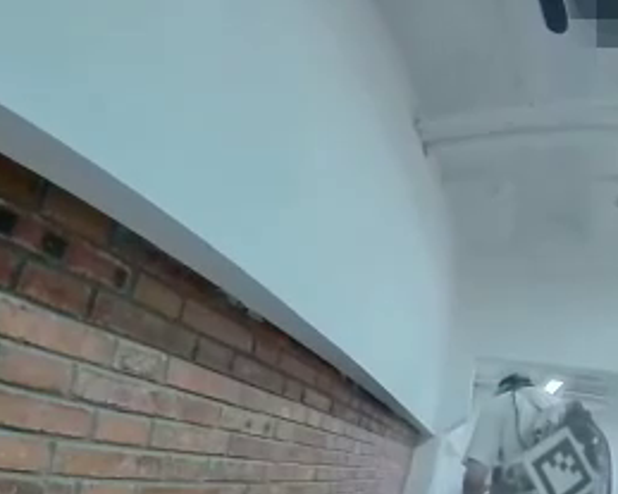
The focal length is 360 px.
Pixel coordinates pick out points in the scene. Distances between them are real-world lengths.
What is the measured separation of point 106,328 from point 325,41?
0.950 m

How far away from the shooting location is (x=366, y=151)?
120.2 cm

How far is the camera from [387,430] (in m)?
1.962

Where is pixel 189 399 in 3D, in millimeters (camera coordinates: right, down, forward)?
(-209, 282, 606)

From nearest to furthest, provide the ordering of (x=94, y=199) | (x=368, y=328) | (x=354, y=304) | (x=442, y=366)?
1. (x=94, y=199)
2. (x=354, y=304)
3. (x=368, y=328)
4. (x=442, y=366)

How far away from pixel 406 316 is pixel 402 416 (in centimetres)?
86.7

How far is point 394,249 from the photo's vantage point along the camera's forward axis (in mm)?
1412

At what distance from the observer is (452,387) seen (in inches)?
122.48

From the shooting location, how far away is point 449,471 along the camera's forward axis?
10.224 feet

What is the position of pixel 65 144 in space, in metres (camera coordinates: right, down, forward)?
(-0.226, -0.118, 0.311)

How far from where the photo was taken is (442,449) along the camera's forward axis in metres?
2.898

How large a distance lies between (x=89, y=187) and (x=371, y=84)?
1221 millimetres

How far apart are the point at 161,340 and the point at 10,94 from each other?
1.430 ft

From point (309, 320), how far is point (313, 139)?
39.2cm

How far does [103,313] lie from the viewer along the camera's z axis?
46.4 cm

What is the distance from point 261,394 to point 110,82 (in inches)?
28.48

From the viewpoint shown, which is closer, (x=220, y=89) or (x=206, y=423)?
(x=220, y=89)

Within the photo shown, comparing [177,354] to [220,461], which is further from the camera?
[220,461]

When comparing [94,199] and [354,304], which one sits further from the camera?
[354,304]

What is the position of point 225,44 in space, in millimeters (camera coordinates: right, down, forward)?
(-112, -338, 590)

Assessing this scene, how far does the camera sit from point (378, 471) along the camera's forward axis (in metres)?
1.852

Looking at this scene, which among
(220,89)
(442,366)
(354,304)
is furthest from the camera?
(442,366)

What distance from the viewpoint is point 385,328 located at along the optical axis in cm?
126.5
